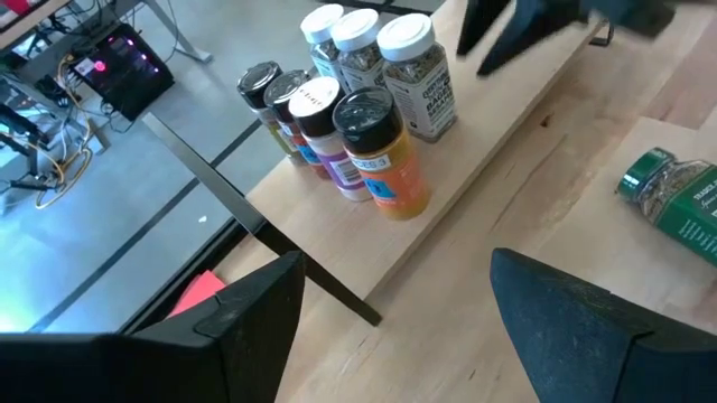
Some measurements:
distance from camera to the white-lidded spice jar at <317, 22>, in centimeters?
Somewhere near 33.9 cm.
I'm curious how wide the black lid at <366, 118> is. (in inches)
My estimate is 1.5 in.
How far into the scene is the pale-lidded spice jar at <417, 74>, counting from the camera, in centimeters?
Its depth is about 28.6 cm.
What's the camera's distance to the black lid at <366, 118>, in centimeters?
The depth is 23.5 cm.
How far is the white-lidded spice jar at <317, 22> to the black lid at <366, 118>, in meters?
It comes to 0.161 m.
